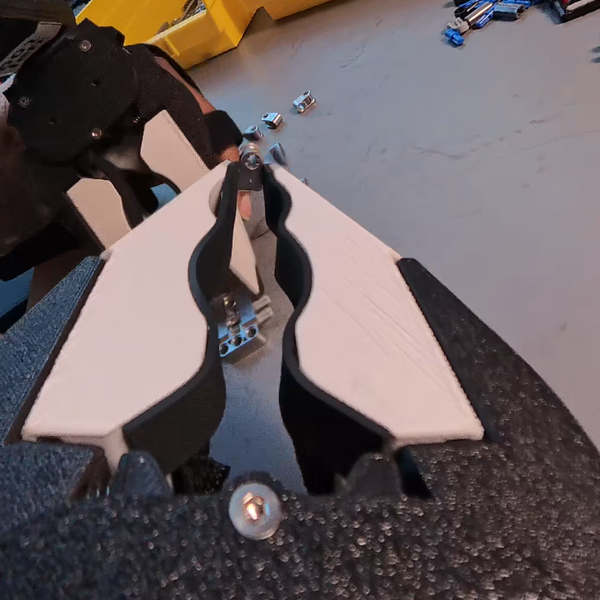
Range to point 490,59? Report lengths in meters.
0.245 meters.
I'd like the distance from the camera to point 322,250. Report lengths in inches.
It's 3.9 inches away.
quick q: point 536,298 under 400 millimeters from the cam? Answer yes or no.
yes
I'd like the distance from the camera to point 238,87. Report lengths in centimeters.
It's roughly 38.6 centimeters from the lens.
